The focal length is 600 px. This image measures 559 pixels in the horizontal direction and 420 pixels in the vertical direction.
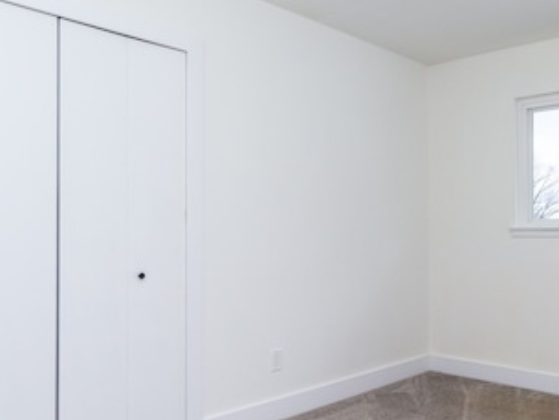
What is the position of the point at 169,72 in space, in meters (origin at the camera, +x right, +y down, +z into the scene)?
(-0.50, -0.66, 3.04)

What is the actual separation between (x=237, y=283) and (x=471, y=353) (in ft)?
6.23

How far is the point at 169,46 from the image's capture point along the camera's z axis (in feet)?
9.97

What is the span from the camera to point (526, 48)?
12.4 ft

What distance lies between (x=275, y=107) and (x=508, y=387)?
2352 millimetres

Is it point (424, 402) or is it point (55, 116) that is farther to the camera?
point (424, 402)

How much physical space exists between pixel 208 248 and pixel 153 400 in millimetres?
764

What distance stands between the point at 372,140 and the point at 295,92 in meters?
0.72

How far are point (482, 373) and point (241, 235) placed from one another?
2.03 metres

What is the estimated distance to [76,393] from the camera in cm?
273

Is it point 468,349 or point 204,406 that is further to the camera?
point 468,349

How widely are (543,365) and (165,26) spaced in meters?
2.99

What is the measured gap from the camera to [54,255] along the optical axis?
8.85ft

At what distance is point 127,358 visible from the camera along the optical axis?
288 centimetres

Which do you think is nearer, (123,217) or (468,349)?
(123,217)

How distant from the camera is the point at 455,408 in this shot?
3389 mm

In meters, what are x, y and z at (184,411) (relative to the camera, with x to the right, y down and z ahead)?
(-0.44, 0.99, 3.02)

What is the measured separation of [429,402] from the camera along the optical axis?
3537 mm

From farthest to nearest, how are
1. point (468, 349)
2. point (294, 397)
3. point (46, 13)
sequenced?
1. point (468, 349)
2. point (294, 397)
3. point (46, 13)

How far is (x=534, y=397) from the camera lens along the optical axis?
350cm

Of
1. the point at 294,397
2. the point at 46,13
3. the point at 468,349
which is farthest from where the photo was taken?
the point at 468,349

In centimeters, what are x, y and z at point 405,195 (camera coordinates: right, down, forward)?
(92, -11, 423)

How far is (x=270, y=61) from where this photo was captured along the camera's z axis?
11.3ft
